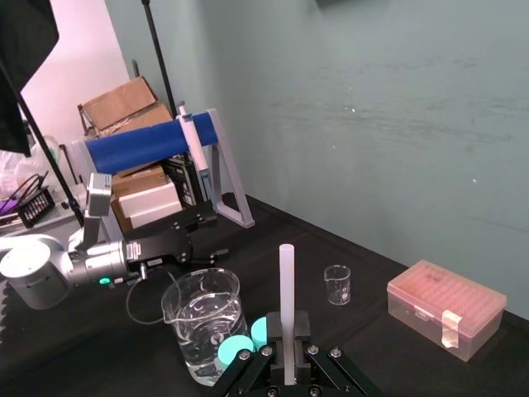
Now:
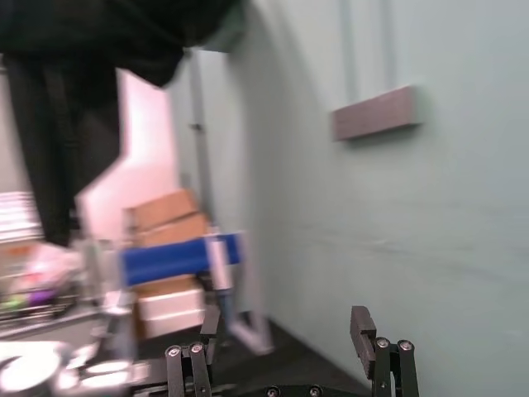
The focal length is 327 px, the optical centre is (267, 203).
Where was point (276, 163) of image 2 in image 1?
[238, 36]
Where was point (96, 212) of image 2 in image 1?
[42, 114]
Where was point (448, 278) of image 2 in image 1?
[418, 141]
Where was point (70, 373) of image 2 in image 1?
[70, 256]
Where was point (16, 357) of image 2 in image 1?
[7, 250]
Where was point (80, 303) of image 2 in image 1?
[54, 207]
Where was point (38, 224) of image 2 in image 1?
out of view
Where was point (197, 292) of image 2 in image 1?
[171, 186]
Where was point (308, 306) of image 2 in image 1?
[283, 185]
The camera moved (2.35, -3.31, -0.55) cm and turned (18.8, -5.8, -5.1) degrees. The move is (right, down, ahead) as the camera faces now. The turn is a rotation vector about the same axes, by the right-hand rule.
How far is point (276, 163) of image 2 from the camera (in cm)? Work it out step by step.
Match in image 1: (238, 36)
Lens distortion: small
Without the rotation = (238, 36) rotated by (-18.8, 5.8, 5.1) degrees = (282, 155)
Parallax in y = 155 - 163 = -8 px, too small to triangulate
Estimated depth ≈ 129.4 cm
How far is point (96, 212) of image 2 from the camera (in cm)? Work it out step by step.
Match in image 1: (42, 114)
Lens distortion: small
Without the rotation = (42, 114) rotated by (-18.8, 5.8, 5.1) degrees = (99, 209)
Parallax in x = 99 - 96 = 3 px, too small to triangulate
Estimated depth ≈ 249.0 cm
